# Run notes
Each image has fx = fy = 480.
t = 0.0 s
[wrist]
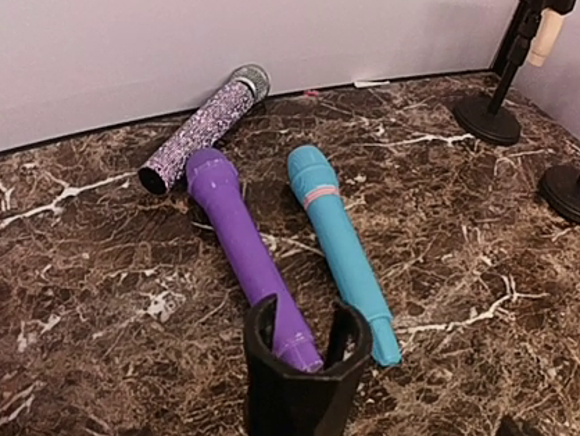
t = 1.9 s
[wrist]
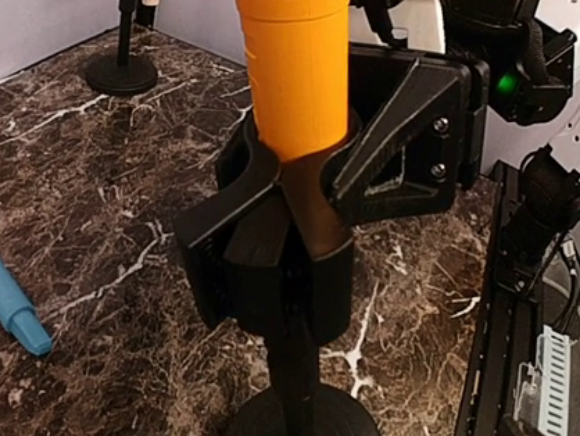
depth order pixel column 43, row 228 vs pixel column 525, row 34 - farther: Pixel column 43, row 228
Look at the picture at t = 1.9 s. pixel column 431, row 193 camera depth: 0.192 m
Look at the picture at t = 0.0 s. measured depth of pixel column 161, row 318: 0.364 m
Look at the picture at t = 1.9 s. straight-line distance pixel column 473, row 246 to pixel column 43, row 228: 0.498 m
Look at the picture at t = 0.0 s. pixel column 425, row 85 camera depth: 0.711 m
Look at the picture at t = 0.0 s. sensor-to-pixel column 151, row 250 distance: 0.410 m
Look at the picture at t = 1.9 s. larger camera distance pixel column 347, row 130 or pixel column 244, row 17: Pixel column 347, row 130
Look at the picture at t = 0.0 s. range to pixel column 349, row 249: 0.403 m
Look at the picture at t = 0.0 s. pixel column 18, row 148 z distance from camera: 0.484 m
